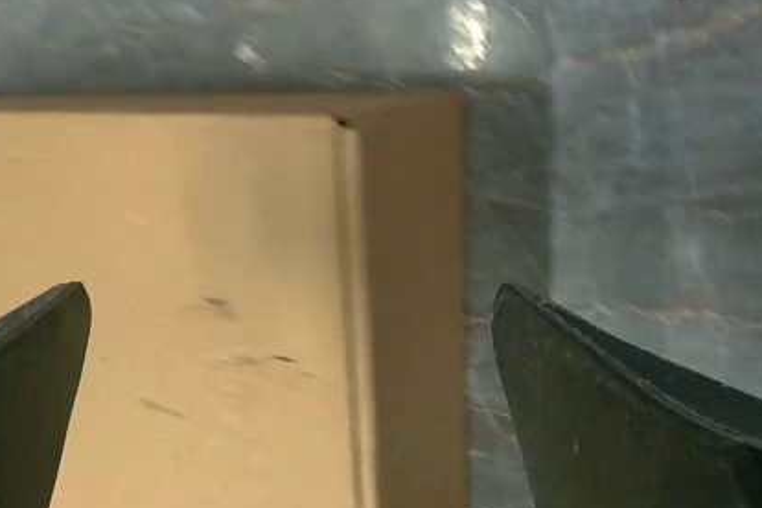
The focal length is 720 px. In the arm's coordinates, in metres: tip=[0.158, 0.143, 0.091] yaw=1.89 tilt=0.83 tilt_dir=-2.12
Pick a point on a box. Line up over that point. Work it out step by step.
Box: at (262, 481)
Going straight down, the gripper lands at: (335, 271)
Gap right in the picture ≈ -0.023 m
Gap up in the picture ≈ -0.065 m
Picture right, in the arm's axes = (cos(yaw), sin(yaw)) = (cos(1.89), sin(1.89)) = (-0.314, 0.949)
Picture up, in the arm's axes = (-sin(yaw), cos(yaw)) = (-0.949, -0.314)
Move = gap right · picture right + gap up · picture up = -0.023 · (-0.314, 0.949) + (-0.065) · (-0.949, -0.314) = (0.069, -0.001) m
Goal = tip + move = (0.158, 0.143) + (0.069, -0.001) = (0.227, 0.142) m
Distance to move = √(0.069² + (-0.001)²) = 0.069 m
Lined up before moving (within 0.02 m)? 0.069 ≥ 0.02, so no
